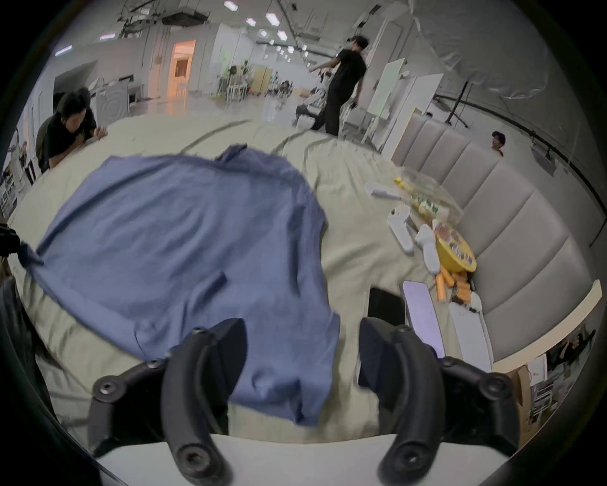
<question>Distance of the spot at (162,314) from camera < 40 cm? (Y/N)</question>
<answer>Y</answer>
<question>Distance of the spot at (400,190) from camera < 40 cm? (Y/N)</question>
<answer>N</answer>
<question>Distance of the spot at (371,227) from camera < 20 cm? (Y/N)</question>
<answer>N</answer>
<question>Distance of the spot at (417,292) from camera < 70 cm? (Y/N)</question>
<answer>Y</answer>
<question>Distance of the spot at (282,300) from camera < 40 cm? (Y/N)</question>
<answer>Y</answer>
